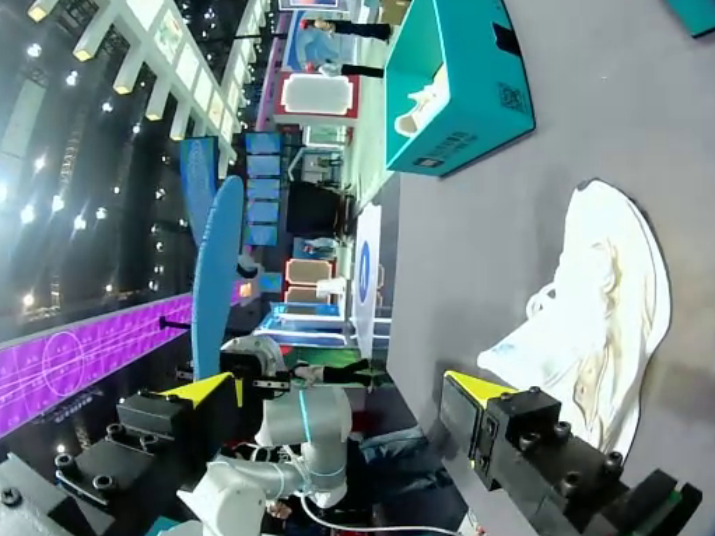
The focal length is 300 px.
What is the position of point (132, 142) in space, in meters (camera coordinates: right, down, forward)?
(-4.677, -2.695, 4.480)

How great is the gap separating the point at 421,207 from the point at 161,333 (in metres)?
7.925

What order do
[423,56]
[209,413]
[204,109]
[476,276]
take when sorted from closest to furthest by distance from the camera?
[209,413] < [476,276] < [423,56] < [204,109]

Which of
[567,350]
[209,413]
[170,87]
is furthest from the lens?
[170,87]

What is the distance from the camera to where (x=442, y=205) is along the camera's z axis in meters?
0.670

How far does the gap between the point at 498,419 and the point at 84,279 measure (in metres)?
6.168

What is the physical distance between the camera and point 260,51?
6.943 metres

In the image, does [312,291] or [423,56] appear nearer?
[423,56]

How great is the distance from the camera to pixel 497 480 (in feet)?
0.193

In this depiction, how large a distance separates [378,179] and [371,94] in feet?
7.769

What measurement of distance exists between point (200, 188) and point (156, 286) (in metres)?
2.731

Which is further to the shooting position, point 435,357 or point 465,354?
point 435,357

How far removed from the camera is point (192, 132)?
653.6 cm

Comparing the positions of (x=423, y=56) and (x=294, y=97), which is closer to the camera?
(x=423, y=56)

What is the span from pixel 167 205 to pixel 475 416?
786.1 cm

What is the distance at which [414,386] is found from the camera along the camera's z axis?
76.3 centimetres

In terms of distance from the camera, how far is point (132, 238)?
16.567 feet

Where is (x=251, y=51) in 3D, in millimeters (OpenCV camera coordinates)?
(-3160, -6760, 6942)

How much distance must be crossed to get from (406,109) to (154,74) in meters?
7.224

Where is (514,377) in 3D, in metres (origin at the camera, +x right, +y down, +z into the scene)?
(0.098, 0.067, 0.157)

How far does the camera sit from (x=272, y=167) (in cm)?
713.1

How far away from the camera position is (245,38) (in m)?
6.386

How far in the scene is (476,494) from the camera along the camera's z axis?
370mm
